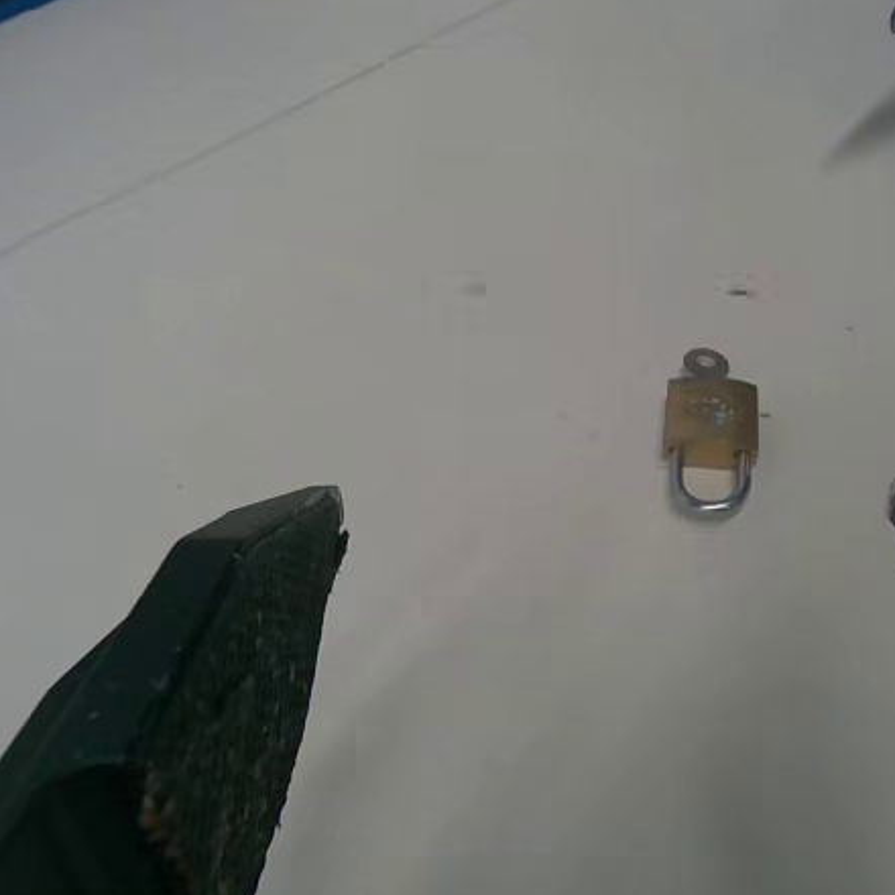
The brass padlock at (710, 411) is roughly 0.9 inches across.
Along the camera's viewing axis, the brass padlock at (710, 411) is 7.7 inches out.
